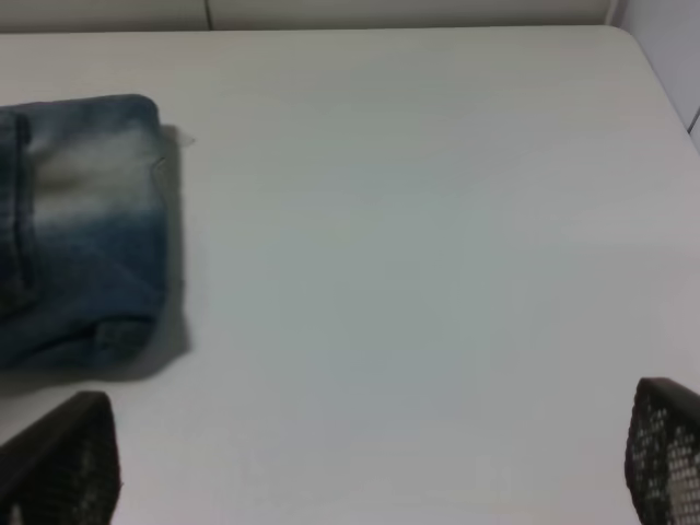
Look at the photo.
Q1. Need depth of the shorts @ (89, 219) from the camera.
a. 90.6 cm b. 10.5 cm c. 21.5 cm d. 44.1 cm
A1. d.

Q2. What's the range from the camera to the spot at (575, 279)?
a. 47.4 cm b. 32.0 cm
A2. a.

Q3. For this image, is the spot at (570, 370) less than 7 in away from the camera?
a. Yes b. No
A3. b.

